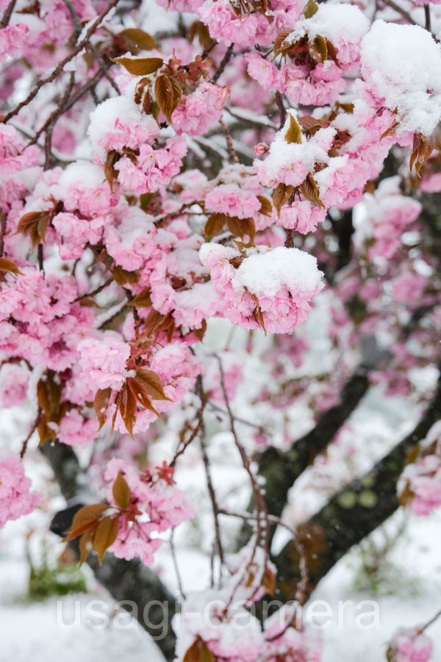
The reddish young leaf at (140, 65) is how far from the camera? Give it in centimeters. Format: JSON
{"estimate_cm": 68.7}

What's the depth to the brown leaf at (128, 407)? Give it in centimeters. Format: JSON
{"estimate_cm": 64.8}

